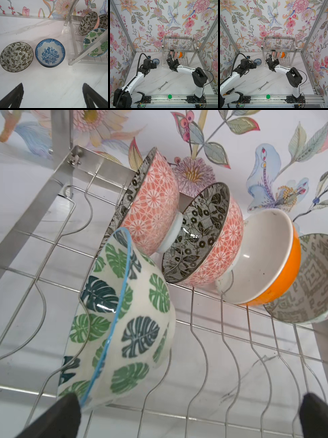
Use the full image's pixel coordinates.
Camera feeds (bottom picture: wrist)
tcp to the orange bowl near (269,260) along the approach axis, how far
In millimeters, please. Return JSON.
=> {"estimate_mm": 163}
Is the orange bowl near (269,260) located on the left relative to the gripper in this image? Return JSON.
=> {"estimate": false}
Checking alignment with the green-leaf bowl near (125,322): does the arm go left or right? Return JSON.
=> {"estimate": "left"}
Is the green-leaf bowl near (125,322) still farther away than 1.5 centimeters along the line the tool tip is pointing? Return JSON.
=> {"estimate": true}
